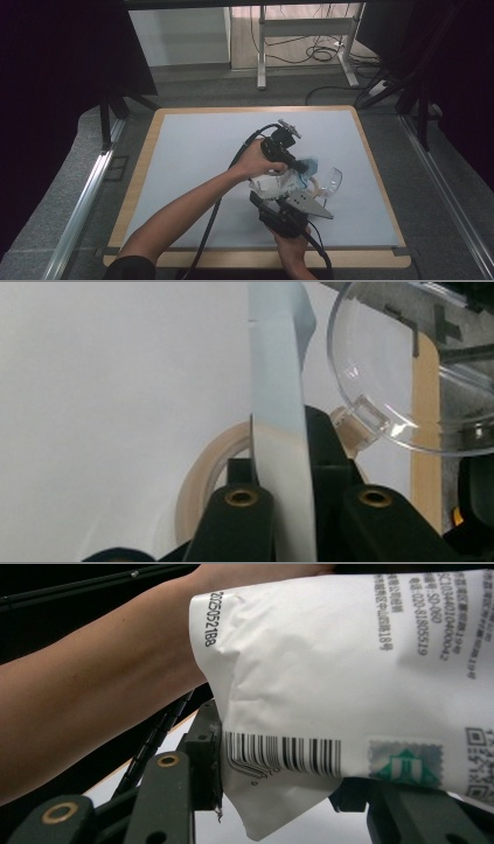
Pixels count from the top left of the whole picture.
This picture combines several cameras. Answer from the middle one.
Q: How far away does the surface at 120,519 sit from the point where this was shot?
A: 211 mm
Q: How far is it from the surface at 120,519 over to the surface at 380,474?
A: 183 mm
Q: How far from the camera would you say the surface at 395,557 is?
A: 60 mm
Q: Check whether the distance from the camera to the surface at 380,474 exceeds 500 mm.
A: no
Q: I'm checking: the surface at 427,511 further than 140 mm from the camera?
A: yes
